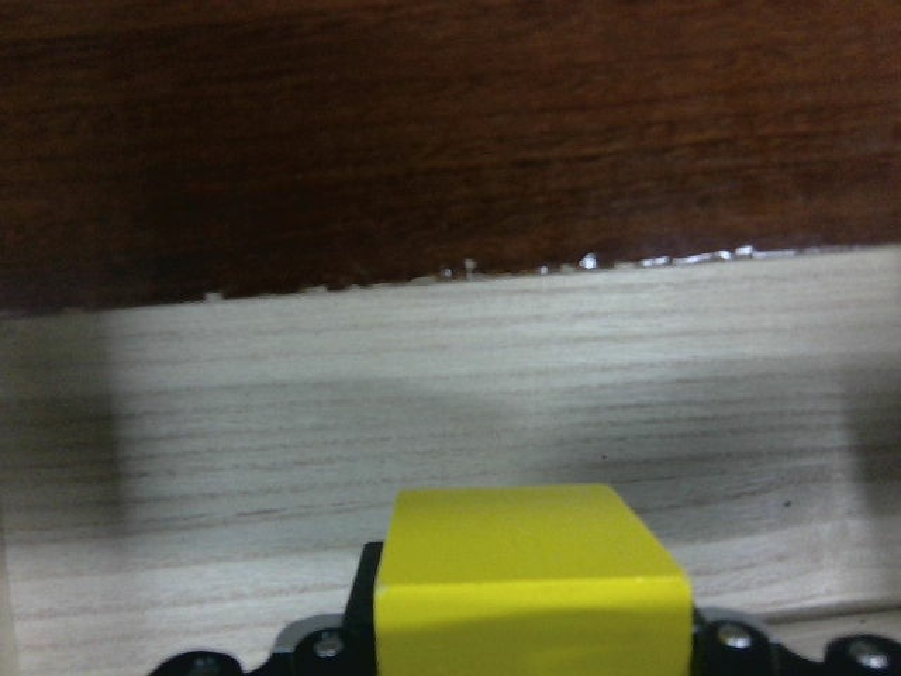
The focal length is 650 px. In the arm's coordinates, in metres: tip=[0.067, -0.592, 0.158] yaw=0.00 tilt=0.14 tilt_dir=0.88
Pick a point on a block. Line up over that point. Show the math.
Block: pixel (528, 578)
Where the gripper would land: (481, 521)
Gap right in the picture ~ -0.004 m
Gap up in the picture ~ 0.019 m, after correcting for the viewing angle (in raw pixels, the point is below the landing spot)
Picture right, in the arm's axes = (cos(yaw), sin(yaw)) = (cos(0.00), sin(0.00)) = (1.000, 0.000)
Picture up, in the arm's axes = (-sin(yaw), cos(yaw)) = (0.000, 1.000)
Move = gap right * picture right + gap up * picture up = -0.004 * (1.000, 0.000) + 0.019 * (0.000, 1.000) = (-0.004, 0.019) m
New position = tip + move = (0.067, -0.592) + (-0.004, 0.019) = (0.063, -0.573) m
Length of the move = sqrt((-0.004)**2 + 0.019**2) = 0.019 m
Lined up to begin with (within 0.02 m)? 0.019 < 0.02, so yes
